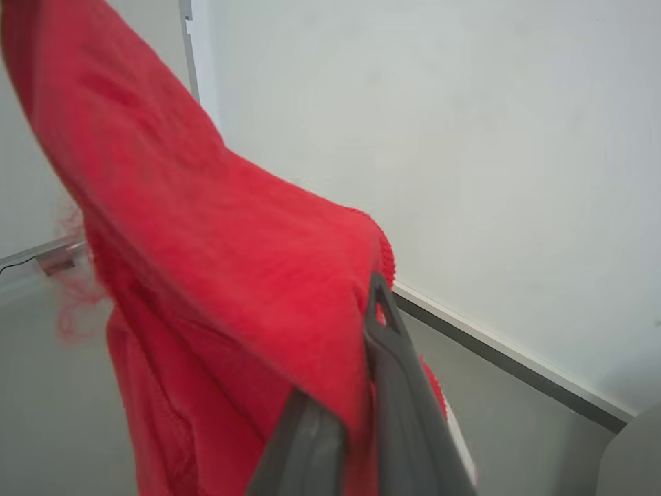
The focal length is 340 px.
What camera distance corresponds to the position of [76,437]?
46.3 centimetres

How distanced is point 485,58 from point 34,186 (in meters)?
0.789

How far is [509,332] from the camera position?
59.5 cm

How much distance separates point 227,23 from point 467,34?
1.921ft

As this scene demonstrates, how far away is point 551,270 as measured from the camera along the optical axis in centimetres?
50.1

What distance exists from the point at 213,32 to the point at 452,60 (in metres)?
0.572

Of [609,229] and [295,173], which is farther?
[295,173]

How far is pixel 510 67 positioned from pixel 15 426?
2.817 feet

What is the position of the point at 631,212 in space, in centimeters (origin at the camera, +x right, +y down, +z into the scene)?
(40.9, -5.1, 40.1)

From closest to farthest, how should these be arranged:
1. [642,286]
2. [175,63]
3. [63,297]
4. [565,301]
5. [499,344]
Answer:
1. [642,286]
2. [565,301]
3. [499,344]
4. [63,297]
5. [175,63]

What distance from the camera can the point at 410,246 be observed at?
27.22 inches

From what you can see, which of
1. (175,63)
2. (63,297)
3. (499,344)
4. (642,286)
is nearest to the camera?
(642,286)

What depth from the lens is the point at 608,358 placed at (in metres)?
0.478

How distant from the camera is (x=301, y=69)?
726 millimetres

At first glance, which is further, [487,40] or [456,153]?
[456,153]

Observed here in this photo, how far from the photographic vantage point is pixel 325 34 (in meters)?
0.654

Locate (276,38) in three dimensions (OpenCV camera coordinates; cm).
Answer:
(-11.1, -43.7, 74.1)

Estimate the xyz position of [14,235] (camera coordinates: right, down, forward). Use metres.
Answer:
(-0.573, -0.021, 0.654)

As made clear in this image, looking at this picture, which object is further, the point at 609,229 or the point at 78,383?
the point at 78,383

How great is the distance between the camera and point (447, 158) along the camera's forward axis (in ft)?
1.860

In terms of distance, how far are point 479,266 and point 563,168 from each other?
21.8 cm

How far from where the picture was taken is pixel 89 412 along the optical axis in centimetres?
49.4

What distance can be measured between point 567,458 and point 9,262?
1.070 meters
